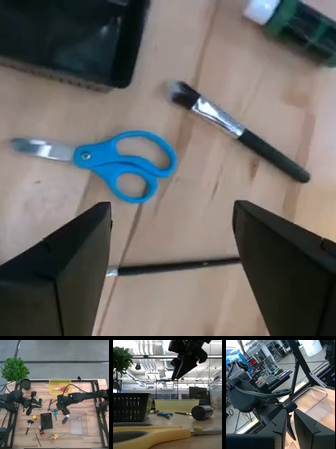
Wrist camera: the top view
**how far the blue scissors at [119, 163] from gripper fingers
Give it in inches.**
5.3 inches

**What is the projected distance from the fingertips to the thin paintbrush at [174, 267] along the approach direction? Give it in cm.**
9.7 centimetres

